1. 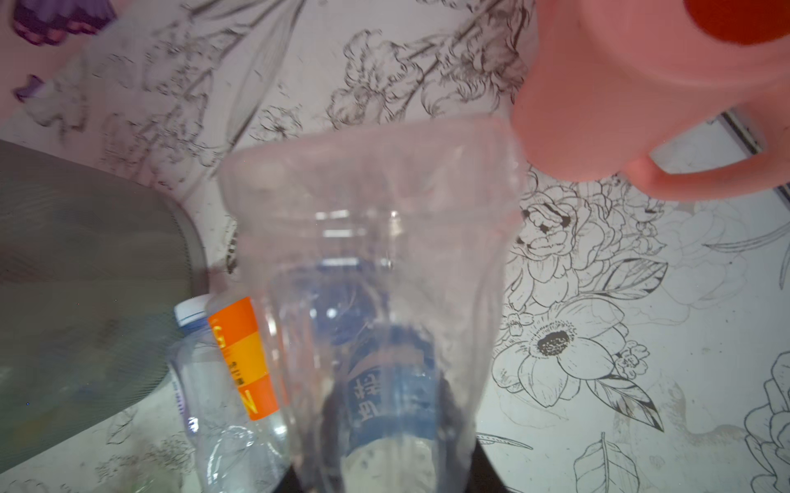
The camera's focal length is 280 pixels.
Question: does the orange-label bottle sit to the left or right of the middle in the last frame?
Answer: Left

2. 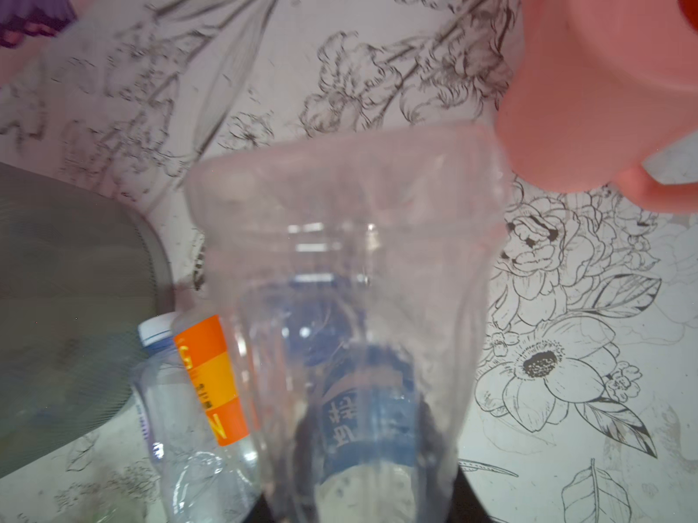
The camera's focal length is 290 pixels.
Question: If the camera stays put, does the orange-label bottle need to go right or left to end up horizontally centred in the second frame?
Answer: Right

